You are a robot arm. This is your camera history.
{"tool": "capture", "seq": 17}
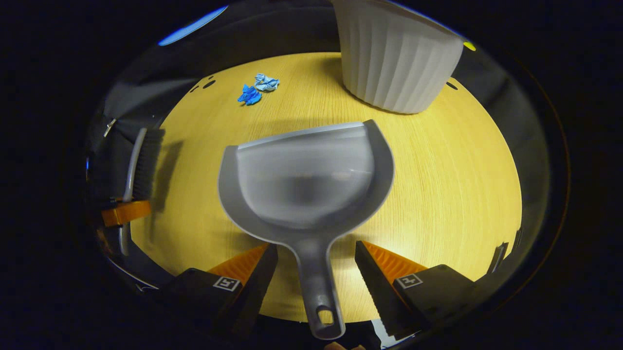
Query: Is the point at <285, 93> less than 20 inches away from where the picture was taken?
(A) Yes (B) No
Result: (A) Yes
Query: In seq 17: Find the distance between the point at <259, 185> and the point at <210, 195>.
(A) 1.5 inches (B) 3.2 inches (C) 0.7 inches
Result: (B) 3.2 inches
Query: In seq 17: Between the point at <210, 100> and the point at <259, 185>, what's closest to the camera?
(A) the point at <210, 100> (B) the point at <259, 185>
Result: (B) the point at <259, 185>
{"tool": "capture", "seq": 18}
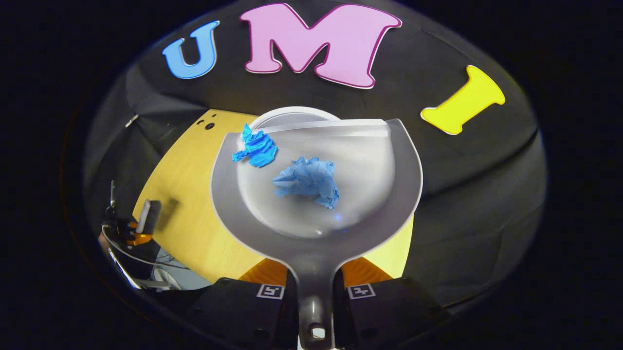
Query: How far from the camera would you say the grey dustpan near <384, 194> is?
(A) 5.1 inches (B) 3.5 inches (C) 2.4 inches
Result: (A) 5.1 inches
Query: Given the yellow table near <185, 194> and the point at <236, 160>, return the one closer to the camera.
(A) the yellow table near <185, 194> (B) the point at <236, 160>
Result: (B) the point at <236, 160>
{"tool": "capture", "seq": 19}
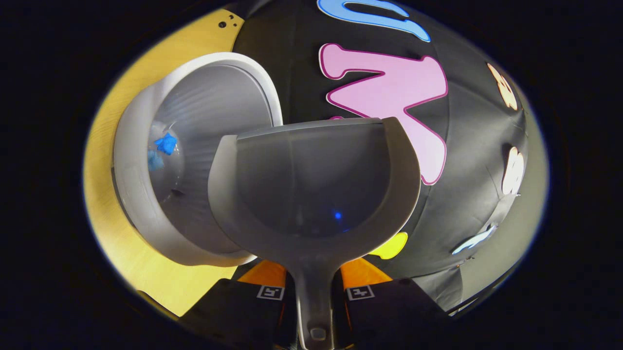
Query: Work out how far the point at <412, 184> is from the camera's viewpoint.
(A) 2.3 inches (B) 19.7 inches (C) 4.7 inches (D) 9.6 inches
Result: (C) 4.7 inches
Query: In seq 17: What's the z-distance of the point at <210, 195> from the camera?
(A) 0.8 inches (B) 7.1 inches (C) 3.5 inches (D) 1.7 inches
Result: (B) 7.1 inches
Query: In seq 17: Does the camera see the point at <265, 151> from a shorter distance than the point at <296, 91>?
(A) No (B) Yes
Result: (B) Yes
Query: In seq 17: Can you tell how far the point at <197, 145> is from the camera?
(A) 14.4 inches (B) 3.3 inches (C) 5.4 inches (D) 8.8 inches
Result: (D) 8.8 inches
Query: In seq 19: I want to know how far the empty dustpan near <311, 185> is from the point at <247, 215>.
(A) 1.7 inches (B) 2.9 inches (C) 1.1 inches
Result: (B) 2.9 inches
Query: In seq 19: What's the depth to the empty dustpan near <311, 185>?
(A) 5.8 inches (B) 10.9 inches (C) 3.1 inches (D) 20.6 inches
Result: (A) 5.8 inches
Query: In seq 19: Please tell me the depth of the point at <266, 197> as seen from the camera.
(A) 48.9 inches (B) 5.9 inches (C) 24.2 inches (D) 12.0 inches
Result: (B) 5.9 inches
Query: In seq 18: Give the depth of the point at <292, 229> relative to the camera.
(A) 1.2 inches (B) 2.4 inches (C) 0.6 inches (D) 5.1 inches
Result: (D) 5.1 inches
